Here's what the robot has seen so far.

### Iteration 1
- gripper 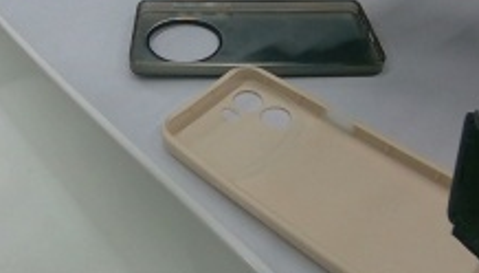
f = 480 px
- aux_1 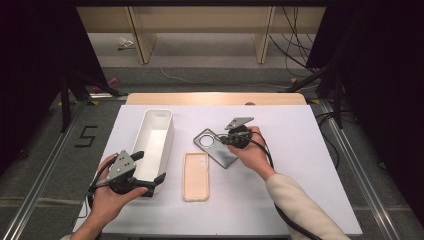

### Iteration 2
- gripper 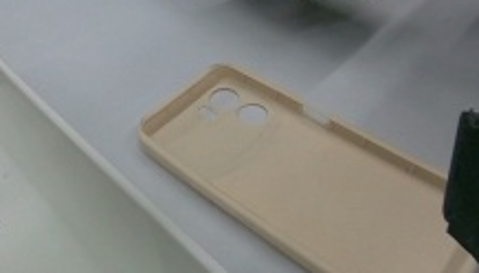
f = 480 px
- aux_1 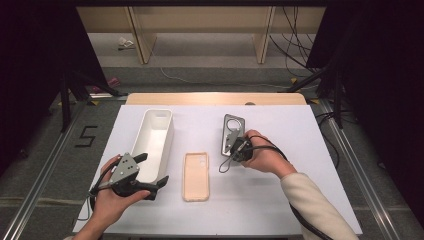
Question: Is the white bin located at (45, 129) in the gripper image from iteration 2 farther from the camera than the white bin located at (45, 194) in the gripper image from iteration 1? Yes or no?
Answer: No.

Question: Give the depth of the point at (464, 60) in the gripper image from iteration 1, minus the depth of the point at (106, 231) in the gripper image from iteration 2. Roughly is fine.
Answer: 16 centimetres.

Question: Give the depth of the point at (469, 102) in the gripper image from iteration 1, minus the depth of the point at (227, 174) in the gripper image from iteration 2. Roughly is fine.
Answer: 5 centimetres.

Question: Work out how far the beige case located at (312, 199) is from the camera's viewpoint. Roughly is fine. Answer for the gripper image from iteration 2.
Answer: 24 centimetres.

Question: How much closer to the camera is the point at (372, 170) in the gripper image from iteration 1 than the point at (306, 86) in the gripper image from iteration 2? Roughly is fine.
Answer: 4 centimetres.

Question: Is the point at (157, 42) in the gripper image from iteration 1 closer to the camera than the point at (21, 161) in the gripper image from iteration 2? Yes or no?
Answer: No.

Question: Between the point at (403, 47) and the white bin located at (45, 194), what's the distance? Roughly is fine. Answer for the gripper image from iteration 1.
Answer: 25 centimetres.

